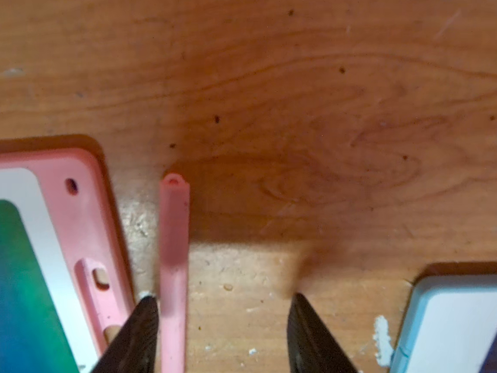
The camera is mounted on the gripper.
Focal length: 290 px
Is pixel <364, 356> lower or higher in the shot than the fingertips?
lower

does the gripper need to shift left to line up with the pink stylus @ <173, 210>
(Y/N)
Y

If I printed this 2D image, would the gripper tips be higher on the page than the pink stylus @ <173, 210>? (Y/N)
N

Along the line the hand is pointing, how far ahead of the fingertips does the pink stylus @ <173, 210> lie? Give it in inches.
0.4in

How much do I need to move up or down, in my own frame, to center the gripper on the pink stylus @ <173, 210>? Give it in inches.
1.2in up

